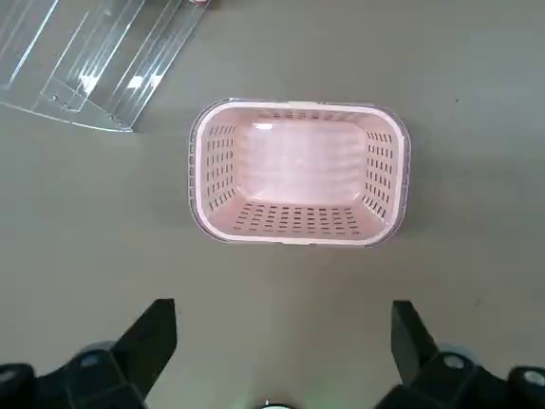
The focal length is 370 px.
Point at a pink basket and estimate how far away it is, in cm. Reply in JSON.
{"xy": [300, 157], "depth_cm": 66.9}
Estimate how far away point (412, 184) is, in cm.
68.6
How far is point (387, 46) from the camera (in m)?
0.64
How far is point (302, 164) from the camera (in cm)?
67.1
